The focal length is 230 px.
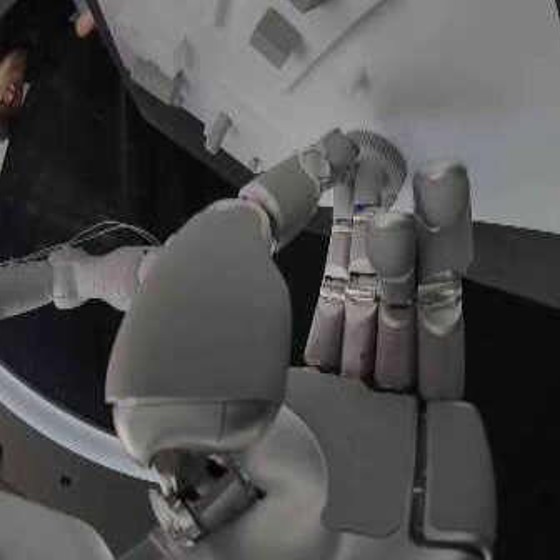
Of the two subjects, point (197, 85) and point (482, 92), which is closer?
point (482, 92)

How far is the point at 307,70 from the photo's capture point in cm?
12.0

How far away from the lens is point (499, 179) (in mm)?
97

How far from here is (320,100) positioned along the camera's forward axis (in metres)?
0.142

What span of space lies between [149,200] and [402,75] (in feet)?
4.536

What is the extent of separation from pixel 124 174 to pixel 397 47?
1.502 metres

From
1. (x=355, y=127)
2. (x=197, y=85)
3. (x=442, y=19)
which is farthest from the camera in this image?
(x=197, y=85)

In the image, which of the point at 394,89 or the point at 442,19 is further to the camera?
the point at 394,89

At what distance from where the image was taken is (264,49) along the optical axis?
0.300ft

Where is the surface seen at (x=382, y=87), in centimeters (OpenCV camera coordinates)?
(5.8, -8.7, 10.2)

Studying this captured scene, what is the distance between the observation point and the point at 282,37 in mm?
87

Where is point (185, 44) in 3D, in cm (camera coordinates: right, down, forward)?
(-8.7, -16.0, 14.5)

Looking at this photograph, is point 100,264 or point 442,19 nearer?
point 442,19

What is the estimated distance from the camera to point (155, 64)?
0.180 m

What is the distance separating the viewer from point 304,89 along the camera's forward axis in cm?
13.9

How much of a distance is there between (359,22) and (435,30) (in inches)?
1.44

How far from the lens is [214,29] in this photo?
0.388 feet

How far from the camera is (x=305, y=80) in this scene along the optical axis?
0.130 metres

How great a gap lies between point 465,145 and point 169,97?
0.284 m

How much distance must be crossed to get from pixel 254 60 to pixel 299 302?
925mm

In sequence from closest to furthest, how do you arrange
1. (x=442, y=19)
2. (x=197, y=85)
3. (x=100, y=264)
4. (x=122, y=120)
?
1. (x=442, y=19)
2. (x=197, y=85)
3. (x=100, y=264)
4. (x=122, y=120)

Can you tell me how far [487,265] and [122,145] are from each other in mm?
1601

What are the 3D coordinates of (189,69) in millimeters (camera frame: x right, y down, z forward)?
(-98, -169, 182)
